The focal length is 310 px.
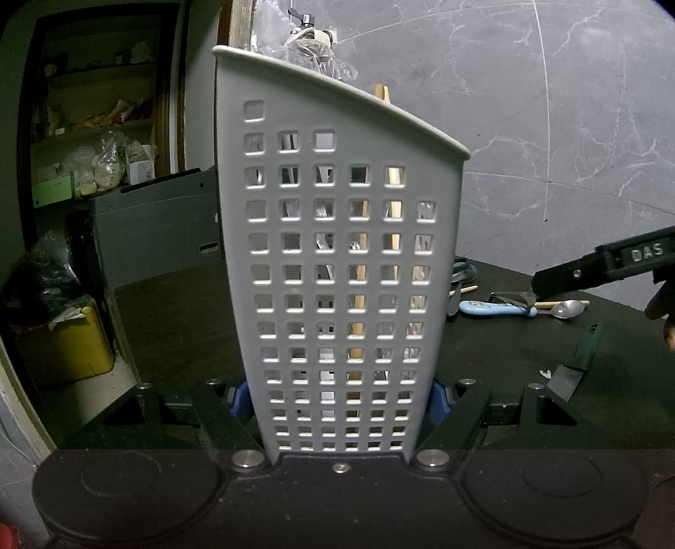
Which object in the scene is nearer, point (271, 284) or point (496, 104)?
point (271, 284)

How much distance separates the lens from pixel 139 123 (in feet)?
4.46

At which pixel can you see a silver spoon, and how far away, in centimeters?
(568, 309), 26.6 centimeters

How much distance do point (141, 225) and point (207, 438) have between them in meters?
0.99

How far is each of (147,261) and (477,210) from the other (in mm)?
934

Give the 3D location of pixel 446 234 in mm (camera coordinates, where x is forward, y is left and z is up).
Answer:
(72, -27, 12)

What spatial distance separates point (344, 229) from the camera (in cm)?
7.1

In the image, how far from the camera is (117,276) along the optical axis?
84.3 centimetres

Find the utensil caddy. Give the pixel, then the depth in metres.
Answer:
(342, 270), 0.075 metres

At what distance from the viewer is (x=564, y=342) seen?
234 millimetres

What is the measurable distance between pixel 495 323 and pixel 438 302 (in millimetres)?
239

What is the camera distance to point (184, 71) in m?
1.32

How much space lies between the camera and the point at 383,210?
70 millimetres

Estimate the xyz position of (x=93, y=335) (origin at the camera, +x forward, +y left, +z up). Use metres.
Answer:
(1.098, 1.055, -0.223)

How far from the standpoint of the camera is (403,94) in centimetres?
47.8

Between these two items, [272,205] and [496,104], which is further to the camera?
[496,104]

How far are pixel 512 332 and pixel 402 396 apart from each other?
22.1cm

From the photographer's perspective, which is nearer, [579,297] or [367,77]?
[579,297]

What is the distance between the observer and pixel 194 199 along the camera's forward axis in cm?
95.4
